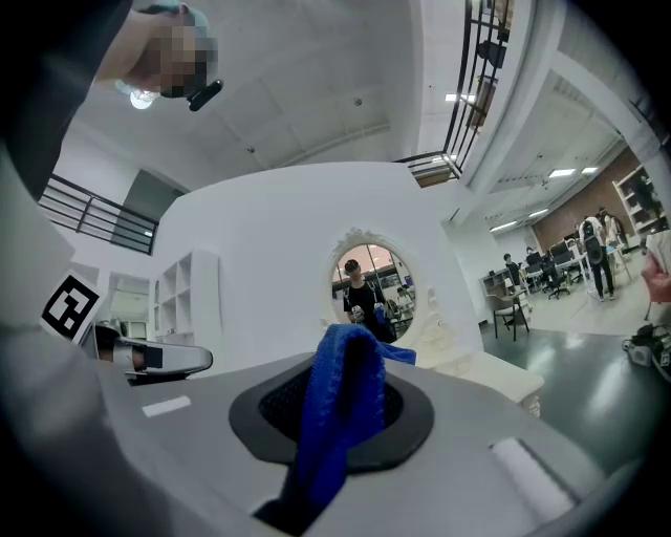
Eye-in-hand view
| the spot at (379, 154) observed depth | 4.206 metres. |
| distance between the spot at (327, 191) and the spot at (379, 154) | 4.624 metres. |
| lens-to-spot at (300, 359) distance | 0.092 metres. |
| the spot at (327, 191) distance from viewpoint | 1.074 metres. |
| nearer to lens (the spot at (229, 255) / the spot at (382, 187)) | The spot at (382, 187). |
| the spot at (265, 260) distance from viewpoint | 1.091 metres. |
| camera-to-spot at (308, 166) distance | 1.202 metres. |
